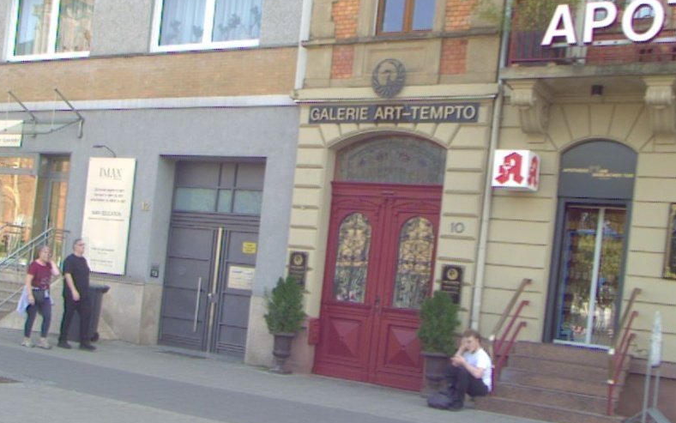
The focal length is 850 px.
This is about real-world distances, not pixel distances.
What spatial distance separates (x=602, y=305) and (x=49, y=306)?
946 centimetres

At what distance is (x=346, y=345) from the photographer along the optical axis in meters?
14.1

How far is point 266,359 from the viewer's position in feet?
47.8

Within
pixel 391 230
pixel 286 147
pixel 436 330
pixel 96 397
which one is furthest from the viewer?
pixel 286 147

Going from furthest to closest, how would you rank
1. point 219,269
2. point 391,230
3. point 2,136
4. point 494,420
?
point 2,136
point 219,269
point 391,230
point 494,420

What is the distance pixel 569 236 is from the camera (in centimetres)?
1308

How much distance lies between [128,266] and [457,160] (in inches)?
275

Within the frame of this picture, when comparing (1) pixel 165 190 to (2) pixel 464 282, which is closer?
(2) pixel 464 282

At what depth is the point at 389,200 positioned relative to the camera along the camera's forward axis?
1400 centimetres

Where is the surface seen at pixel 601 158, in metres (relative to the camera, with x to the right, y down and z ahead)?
(3.77, -0.71, 12.39)

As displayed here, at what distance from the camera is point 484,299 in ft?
41.9

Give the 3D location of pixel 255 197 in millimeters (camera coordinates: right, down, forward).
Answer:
(-1556, -228, 15931)

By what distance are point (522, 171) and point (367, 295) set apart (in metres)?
3.36

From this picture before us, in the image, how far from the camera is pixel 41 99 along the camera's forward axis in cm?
1821

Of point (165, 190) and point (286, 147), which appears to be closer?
point (286, 147)

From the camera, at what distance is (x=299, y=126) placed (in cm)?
1466

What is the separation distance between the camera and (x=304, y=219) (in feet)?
47.2

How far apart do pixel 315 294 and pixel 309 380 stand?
4.98 feet

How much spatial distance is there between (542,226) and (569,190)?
24.9 inches

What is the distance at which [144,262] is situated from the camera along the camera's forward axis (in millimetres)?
16276

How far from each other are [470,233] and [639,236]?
7.87 feet

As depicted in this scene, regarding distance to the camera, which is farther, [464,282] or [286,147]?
[286,147]

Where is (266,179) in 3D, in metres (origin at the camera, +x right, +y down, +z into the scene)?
(-1.27, -0.53, 15.11)
